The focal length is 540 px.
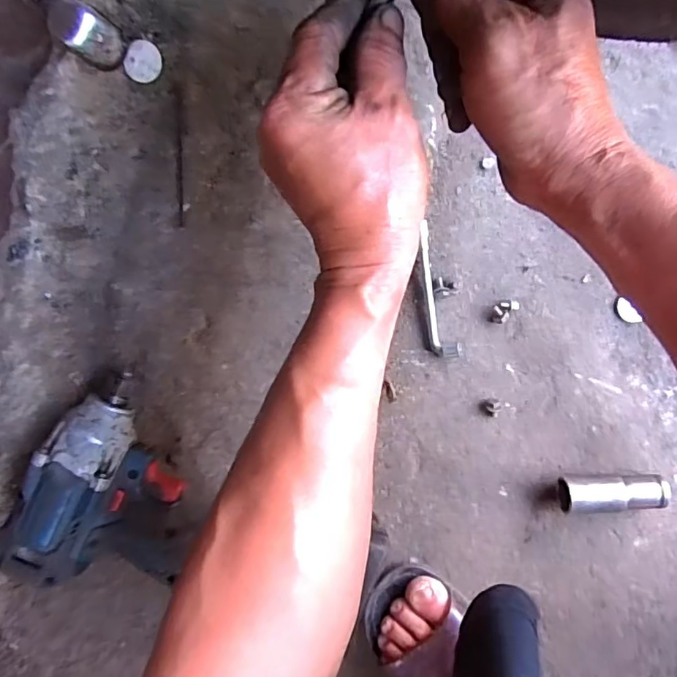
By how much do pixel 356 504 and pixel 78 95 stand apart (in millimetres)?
351

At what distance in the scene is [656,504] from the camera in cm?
39.8

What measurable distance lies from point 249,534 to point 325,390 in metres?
0.07

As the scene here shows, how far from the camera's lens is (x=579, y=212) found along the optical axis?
0.746 ft

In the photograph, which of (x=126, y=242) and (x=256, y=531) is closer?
(x=256, y=531)

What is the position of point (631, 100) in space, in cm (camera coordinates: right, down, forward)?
(22.5, -18.2, 41.0)

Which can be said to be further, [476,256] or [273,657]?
[476,256]

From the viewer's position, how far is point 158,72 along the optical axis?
39.5 centimetres

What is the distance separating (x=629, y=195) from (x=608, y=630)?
1.284ft

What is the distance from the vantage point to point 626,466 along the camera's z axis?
1.387 ft

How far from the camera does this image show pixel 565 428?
1.400 ft

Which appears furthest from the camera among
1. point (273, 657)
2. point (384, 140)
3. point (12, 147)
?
point (12, 147)

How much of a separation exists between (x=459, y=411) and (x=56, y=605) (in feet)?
1.17

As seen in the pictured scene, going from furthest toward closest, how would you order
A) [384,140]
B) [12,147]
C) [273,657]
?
[12,147]
[384,140]
[273,657]

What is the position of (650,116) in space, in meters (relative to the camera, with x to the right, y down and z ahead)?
(0.240, -0.170, 0.410)

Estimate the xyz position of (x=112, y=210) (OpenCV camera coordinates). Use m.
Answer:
(-0.168, -0.095, 0.410)

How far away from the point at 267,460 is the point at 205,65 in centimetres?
29.7

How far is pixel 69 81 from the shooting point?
0.39 metres

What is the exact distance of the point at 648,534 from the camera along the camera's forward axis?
1.397 feet

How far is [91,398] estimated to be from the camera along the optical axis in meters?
0.37

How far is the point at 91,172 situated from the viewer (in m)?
0.41

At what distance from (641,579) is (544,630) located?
0.299ft

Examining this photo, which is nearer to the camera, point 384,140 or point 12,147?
point 384,140
